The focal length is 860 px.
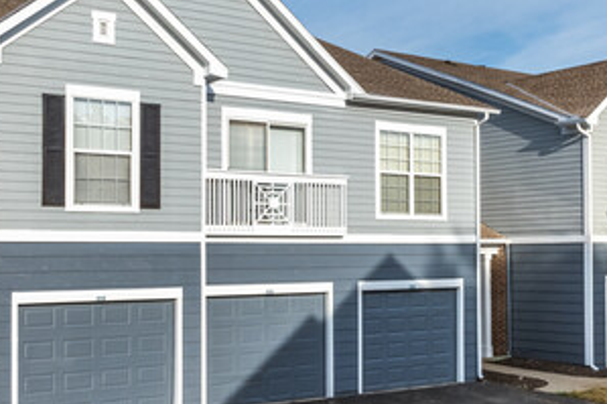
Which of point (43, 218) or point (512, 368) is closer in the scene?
point (43, 218)

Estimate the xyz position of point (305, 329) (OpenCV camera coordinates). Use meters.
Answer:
(0.06, 2.62, 17.70)

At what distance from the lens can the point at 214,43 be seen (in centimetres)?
1717

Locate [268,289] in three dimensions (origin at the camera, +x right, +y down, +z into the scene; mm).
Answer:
(-662, 1729, 17155)

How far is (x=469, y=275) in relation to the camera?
65.8 ft

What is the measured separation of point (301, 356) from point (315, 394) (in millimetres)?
873

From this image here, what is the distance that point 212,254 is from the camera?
16590 millimetres

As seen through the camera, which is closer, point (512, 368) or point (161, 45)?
point (161, 45)

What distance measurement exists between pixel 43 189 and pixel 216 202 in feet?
10.8

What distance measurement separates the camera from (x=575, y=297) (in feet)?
72.4

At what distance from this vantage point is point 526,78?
2740 cm

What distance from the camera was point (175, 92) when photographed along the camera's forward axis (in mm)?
15696

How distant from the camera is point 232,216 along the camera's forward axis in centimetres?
1672

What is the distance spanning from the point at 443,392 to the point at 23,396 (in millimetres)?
8702

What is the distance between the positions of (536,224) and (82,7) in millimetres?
13551

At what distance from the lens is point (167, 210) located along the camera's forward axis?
51.1 feet

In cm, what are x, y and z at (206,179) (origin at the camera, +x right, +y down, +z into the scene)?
(-180, -41, 1636)

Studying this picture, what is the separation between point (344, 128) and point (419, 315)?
4.55 m

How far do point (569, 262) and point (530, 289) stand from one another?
1.63 metres

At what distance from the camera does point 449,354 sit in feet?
64.7

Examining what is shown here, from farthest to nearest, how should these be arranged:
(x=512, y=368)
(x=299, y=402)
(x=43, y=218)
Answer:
(x=512, y=368)
(x=299, y=402)
(x=43, y=218)

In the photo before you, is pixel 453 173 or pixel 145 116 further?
pixel 453 173

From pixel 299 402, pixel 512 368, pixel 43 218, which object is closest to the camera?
pixel 43 218
